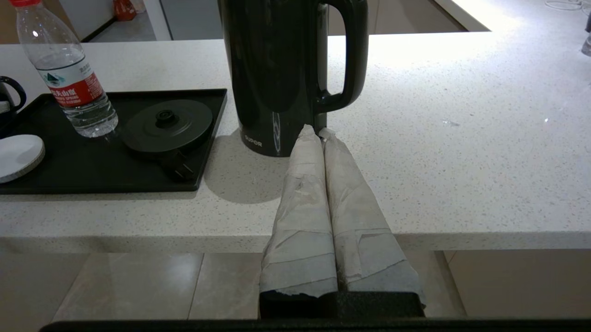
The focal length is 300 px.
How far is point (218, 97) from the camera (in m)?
0.551
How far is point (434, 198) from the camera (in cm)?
36.9
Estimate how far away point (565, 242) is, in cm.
34.1
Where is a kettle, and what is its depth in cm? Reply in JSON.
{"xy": [276, 69], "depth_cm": 34.1}
